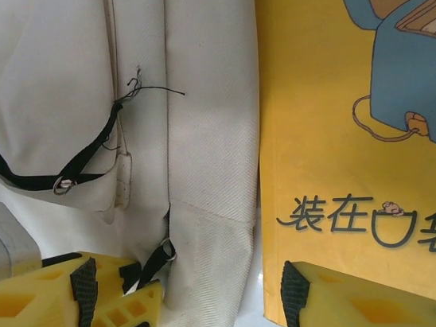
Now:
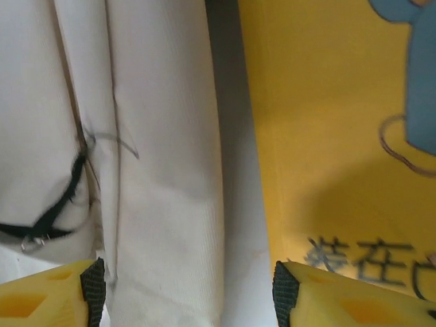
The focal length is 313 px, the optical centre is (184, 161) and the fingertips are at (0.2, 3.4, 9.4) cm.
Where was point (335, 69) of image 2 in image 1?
[323, 61]
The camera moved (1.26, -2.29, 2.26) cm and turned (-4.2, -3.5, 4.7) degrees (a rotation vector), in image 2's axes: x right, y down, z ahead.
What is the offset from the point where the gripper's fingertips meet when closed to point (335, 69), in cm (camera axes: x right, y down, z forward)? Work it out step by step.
In image 1: (323, 61)
Lens distortion: small
Corrected for the turn = (323, 61) rotated by (4.2, 3.5, -4.7) degrees = (341, 19)
Parallax in y = 19 - 69 = -50 px
Pixels from centre = 19 - 161 = -142 px
Depth = (focal length * move down - pixels from centre * move ahead) / parallax = (313 * (-2.29) - (-142) * 2.26) / (-50) = (-716.77 - (-320.92)) / (-50) = -395.85 / (-50) = 7.9 cm
Right of the camera = (x - centre x) * depth / focal length = (335 - 184) * 7.9 / 313 = 3.8 cm
Down from the camera = (y - centre y) * depth / focal length = (69 - 161) * 7.9 / 313 = -2.3 cm
From the fingertips = (right, down, depth) - fingertips = (3.8, -2.3, 7.9) - (0.2, 3.4, 9.4) = (3.6, -5.7, -1.5) cm
Between the fingers? no
